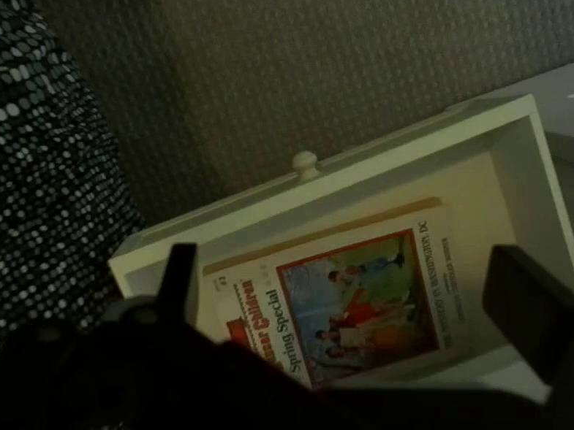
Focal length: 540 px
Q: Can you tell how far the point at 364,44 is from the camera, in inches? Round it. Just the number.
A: 37
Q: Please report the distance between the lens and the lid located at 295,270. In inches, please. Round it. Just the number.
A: can't see any lid
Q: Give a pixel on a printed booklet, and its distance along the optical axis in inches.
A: 352,304, 18 inches
